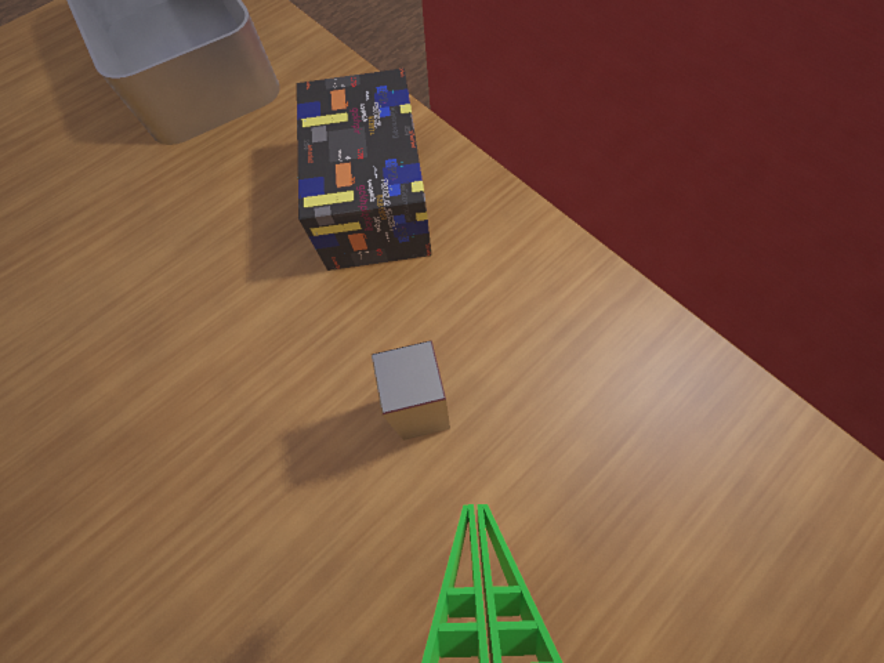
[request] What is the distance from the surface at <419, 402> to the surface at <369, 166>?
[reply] 16.1 centimeters
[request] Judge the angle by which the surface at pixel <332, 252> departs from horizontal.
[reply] 90 deg
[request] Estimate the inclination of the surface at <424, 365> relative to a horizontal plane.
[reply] 0 deg
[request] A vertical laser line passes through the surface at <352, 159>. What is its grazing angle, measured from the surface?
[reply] 90 deg
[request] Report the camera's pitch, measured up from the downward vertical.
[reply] 22 deg
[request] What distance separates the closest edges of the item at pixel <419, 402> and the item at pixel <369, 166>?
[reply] 9.7 centimeters
